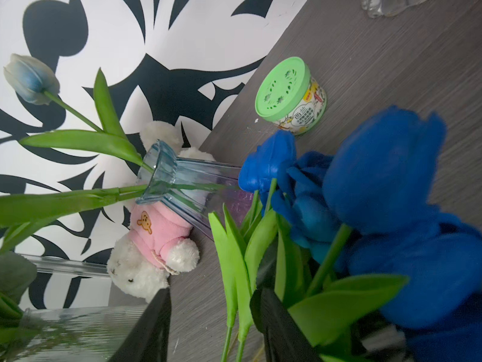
Going sideways from the right border of the picture to the blue tulip at column 30, row 77, would the path cross the green-lidded jar at column 291, row 98's horizontal position?
Answer: yes
Suppose the blue tulip at column 30, row 77 gets towed away from the green-lidded jar at column 291, row 98. Which side of the blue tulip at column 30, row 77 is at the back, left or right?
Answer: right
